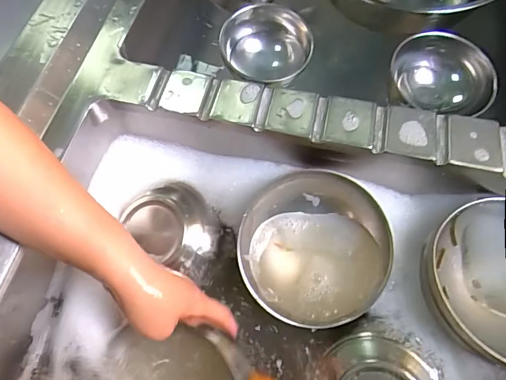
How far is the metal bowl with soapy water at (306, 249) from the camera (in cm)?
39.6
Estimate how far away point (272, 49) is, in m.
0.508
